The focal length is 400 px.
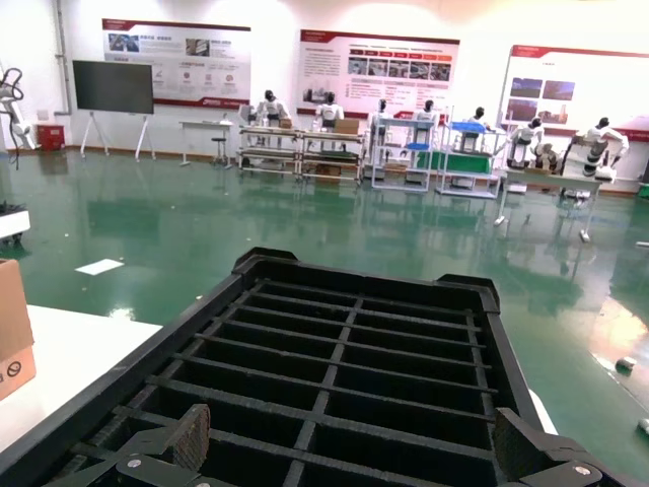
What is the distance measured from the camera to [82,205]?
401.4 cm

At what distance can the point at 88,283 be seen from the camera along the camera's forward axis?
2397 millimetres

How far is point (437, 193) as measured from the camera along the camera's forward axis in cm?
619.5

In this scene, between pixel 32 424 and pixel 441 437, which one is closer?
pixel 441 437

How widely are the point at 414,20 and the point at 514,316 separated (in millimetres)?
5348

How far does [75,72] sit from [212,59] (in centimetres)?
223.0

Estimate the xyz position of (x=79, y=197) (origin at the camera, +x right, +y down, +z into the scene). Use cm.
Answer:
(-269.9, -53.5, 430.3)

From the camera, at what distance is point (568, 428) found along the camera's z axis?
1.549 m

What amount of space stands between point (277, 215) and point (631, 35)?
601.1 cm

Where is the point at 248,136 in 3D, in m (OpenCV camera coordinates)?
(-1.241, -1.754, 6.344)

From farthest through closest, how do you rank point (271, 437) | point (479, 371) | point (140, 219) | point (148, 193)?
point (148, 193), point (140, 219), point (479, 371), point (271, 437)

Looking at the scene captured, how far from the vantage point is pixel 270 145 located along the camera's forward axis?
6.304 m

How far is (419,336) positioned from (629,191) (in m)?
7.751

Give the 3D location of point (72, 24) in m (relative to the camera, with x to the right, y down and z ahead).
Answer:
(-4.238, -3.692, 6.550)

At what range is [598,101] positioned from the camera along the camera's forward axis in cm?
611.6

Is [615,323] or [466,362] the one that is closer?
[466,362]

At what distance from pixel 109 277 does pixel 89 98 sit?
5.440 meters

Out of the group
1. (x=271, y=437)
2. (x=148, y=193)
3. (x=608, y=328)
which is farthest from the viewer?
(x=148, y=193)

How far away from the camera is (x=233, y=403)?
0.324 meters

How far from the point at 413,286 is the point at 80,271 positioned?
8.694 feet

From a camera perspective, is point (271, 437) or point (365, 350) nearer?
point (271, 437)

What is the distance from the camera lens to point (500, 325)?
427mm

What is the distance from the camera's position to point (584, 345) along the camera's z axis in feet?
7.172
